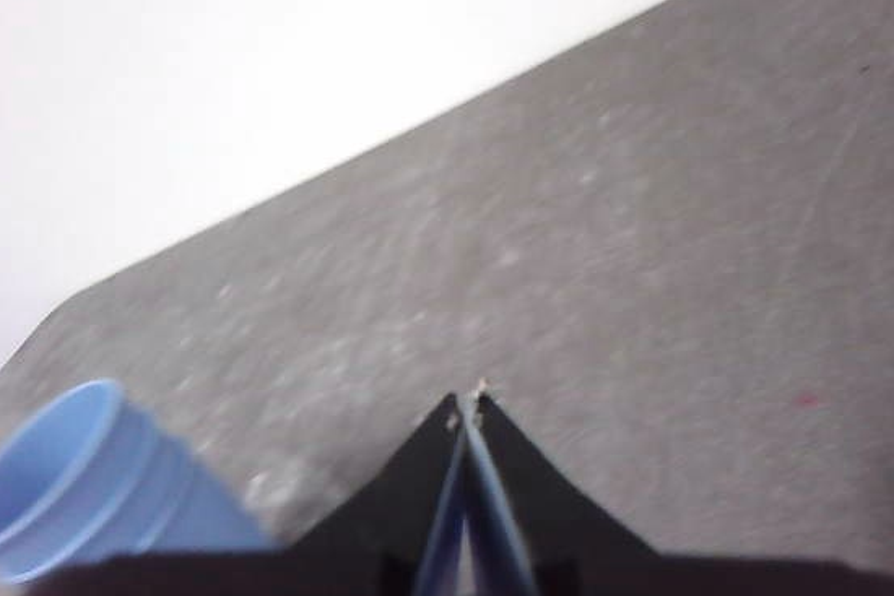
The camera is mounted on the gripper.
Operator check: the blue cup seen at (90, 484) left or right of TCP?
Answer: left
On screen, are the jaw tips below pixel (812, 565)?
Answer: no
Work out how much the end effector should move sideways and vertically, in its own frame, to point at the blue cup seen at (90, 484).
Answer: left: 5.4 inches, then down: 3.9 inches
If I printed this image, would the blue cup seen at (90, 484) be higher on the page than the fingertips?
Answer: no
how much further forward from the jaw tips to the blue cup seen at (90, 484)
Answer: about 4.3 inches
